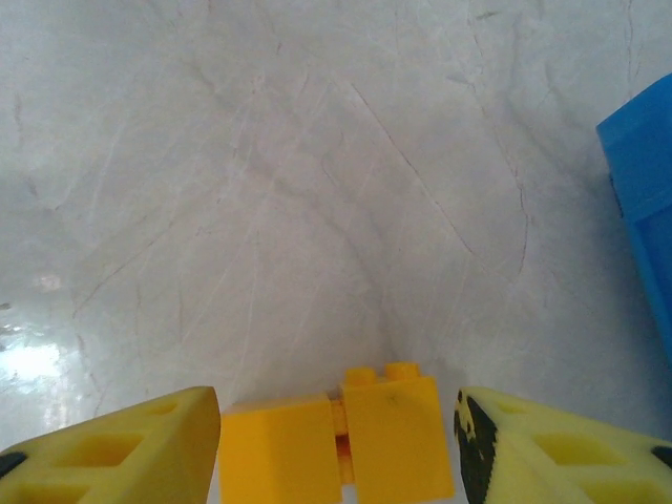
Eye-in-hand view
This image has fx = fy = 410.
> From this vantage point, how far off is point <91, 260> in centimeters?
17.3 centimetres.
> In this picture, how far from the camera is point <29, 85> in centimeters?
18.9 centimetres.
> Point <108, 421> is how far from the camera in centimeters?
7.4 centimetres.
> Could you estimate how far point <361, 401> is from the camera in centimeters?
13.8 centimetres.
> is point <258, 62> further away than 50 centimetres from cam
(Y/N)
N.
> Which of these is closer to the viewer: point <422, 134> or point <173, 426>?
Point <173, 426>.
> Tell me how far it is between point <29, 85> and point <361, 401>. Report lengths in centimeters.
20.3 centimetres.
